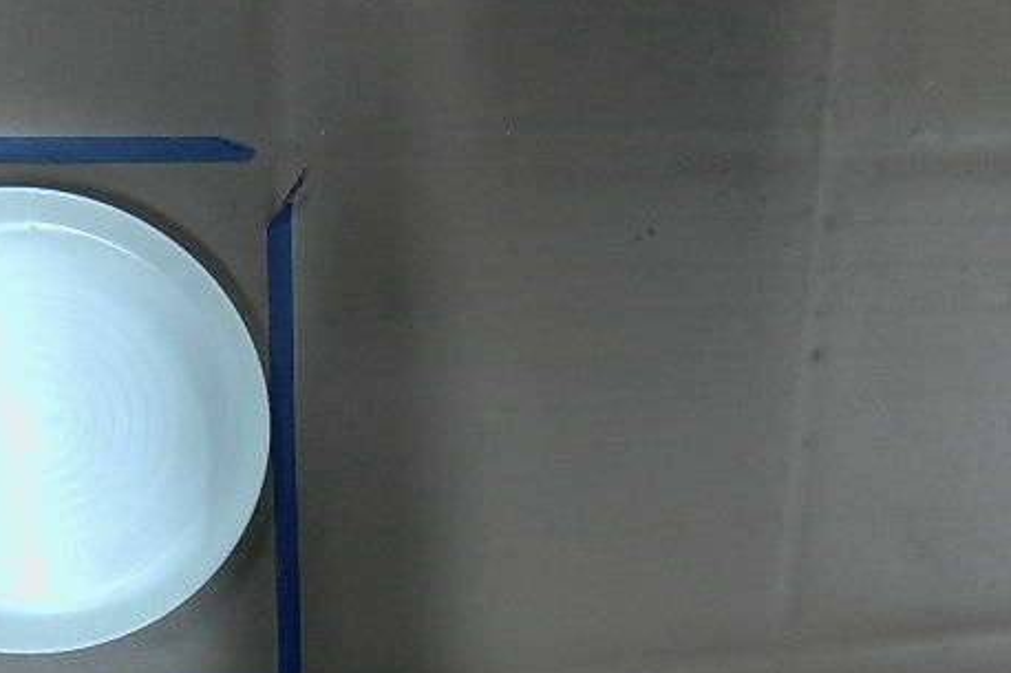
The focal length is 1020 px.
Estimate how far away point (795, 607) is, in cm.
48.8
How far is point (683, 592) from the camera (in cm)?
47.6
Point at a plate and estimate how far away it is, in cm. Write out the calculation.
Position in the image: (20, 400)
Opposite edges: (19, 188), (19, 652)
Size in the image = 652 - 188 = 464 px
Actual size ≈ 18.6 cm
Depth = focal length × actual size / size in the image = 1020 × 18.6 / 464 = 40.9 cm
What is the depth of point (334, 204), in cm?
41.1
